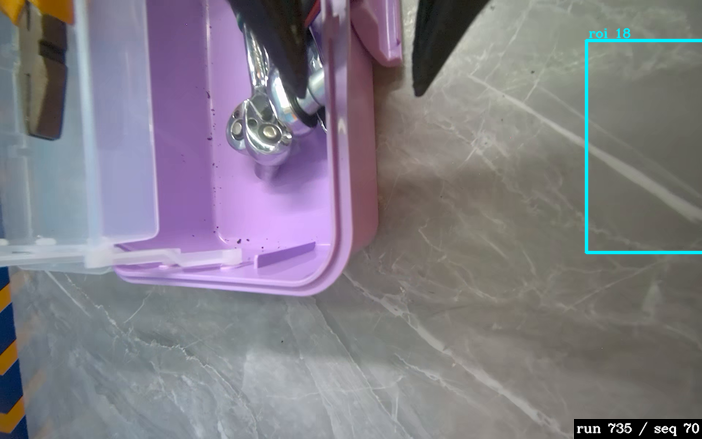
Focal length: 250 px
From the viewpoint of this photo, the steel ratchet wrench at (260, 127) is 15 cm away.
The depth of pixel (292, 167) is 18 cm.
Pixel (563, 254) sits 13 cm from the camera.
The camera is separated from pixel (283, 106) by 14 cm.
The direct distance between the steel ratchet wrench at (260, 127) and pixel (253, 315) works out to 14 cm.
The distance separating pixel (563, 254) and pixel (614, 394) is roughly 7 cm.
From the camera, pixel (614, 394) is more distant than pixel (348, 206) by 3 cm.
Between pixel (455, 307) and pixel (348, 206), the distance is 10 cm.
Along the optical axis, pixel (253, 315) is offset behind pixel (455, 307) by 5 cm.
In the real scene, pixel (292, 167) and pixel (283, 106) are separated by 5 cm, point to point.
